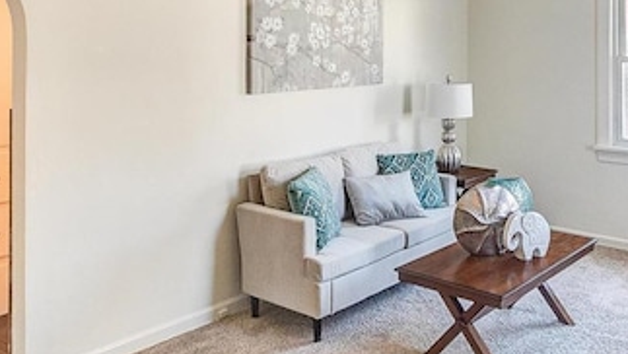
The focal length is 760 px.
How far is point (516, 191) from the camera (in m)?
5.105
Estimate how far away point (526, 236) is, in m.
3.814
